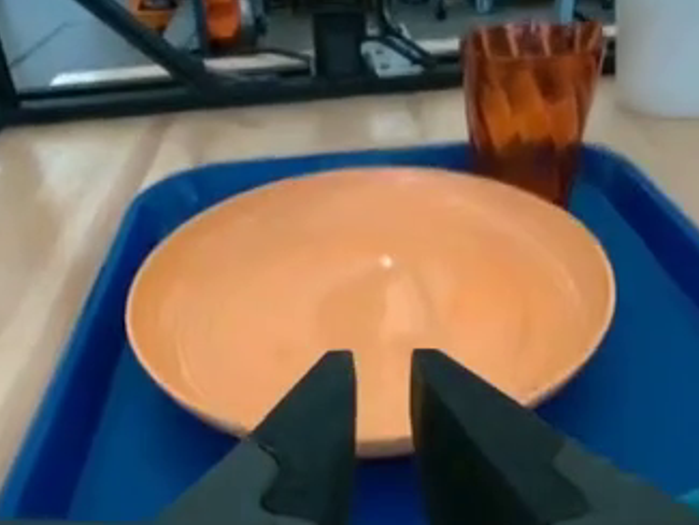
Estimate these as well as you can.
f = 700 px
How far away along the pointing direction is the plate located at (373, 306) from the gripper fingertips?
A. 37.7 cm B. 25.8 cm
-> B
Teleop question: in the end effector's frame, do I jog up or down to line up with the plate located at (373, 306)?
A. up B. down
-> B
